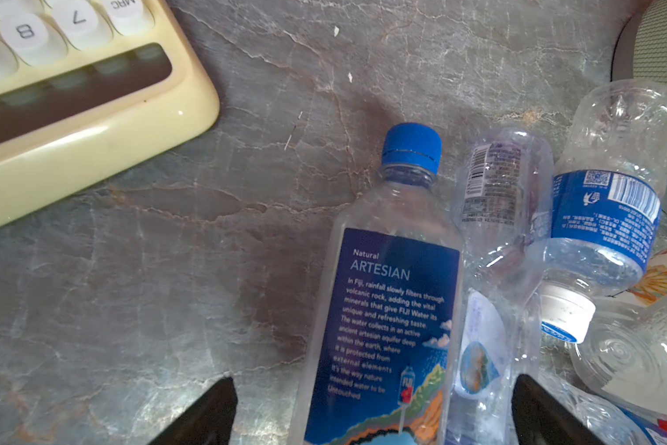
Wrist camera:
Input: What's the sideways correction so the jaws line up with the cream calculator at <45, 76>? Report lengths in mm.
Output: 137 millimetres left
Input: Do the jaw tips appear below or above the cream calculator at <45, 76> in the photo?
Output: Below
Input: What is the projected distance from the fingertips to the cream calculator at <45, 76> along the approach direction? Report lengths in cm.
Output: Roughly 7.8 centimetres
